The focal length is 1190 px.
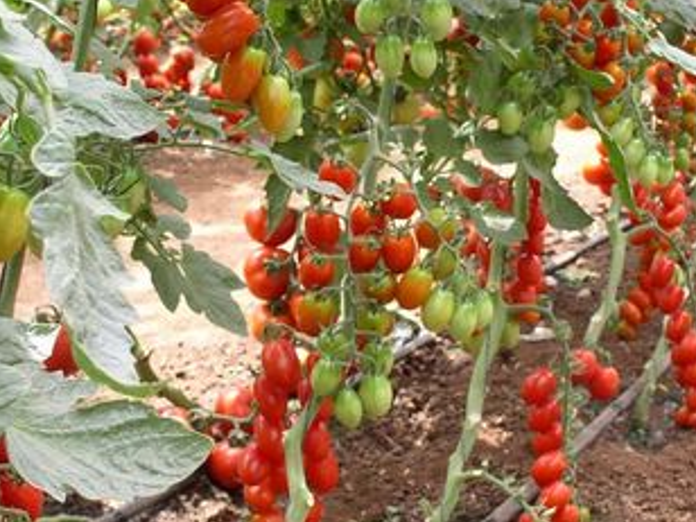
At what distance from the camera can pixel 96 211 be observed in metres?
0.70

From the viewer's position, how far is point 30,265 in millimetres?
4995

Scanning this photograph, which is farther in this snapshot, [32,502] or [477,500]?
[477,500]

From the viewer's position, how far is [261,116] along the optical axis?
133 centimetres

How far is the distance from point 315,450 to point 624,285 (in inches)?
103

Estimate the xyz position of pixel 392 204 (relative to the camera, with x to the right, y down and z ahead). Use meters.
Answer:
(0.07, -0.08, 1.78)

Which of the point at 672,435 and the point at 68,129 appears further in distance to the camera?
the point at 672,435

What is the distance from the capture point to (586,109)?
201cm

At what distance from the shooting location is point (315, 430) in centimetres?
185

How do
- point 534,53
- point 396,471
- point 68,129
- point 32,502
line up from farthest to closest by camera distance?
1. point 396,471
2. point 534,53
3. point 32,502
4. point 68,129

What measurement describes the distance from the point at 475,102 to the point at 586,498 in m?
1.21

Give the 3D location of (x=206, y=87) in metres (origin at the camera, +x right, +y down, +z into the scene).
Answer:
(-0.25, -0.31, 2.16)

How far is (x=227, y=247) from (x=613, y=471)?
2550mm

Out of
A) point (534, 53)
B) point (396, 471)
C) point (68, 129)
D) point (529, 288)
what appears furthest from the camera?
point (396, 471)

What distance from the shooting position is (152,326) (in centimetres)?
401

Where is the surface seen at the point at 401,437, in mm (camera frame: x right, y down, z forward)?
(142, 471, 3169)

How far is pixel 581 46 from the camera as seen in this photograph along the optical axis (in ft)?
6.46

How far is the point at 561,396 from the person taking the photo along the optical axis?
2314 millimetres

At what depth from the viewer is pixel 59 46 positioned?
283 inches

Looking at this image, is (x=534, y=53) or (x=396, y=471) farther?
(x=396, y=471)

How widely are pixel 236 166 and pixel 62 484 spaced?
583cm

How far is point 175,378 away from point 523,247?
142 centimetres

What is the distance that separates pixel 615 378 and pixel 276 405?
109 centimetres
